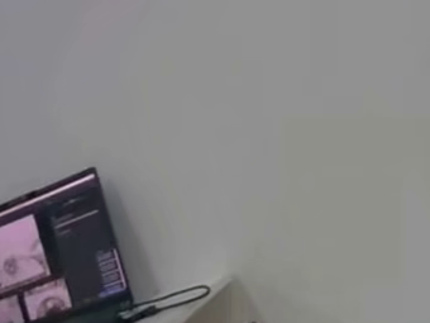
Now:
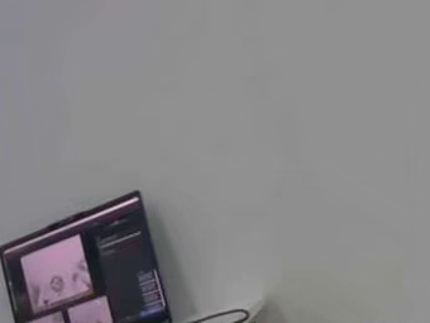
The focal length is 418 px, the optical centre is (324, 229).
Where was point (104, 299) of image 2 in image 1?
[61, 281]
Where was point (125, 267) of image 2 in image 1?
[83, 247]
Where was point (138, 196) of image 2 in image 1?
[94, 173]
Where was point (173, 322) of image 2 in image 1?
[134, 301]
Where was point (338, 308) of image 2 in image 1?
[303, 283]
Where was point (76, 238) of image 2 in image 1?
[29, 218]
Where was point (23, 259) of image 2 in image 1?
out of view
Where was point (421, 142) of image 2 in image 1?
[384, 114]
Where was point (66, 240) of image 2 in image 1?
[18, 220]
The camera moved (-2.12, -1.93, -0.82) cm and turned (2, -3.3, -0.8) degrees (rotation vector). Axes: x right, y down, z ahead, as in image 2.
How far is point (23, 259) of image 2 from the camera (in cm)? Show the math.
Same point in image 1: out of view, so can't triangulate
Estimated depth: about 86.9 cm
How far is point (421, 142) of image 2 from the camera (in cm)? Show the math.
Same point in image 1: (384, 114)
Lens distortion: small
With the camera's turn undone = (384, 114) rotated by (-2, 3.3, 0.8) degrees = (410, 129)
Parallax in y = 129 - 142 = -13 px
Pixels from centre = 129 - 229 = -100 px
Depth = (focal length * move down - pixels from centre * move ahead) / parallax = (418 * (-1.93) - (-100) * (-0.82)) / (-13) = (-806.74 - 82) / (-13) = -888.74 / (-13) = 68.4 cm
